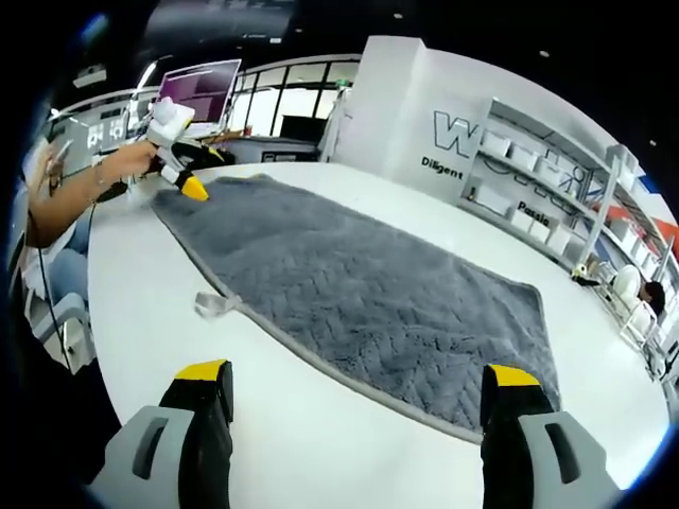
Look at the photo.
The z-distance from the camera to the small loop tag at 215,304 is 167 mm.
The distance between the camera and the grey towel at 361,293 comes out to 231 mm.
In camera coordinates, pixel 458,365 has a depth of 171 mm.
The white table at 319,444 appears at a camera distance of 101 mm.
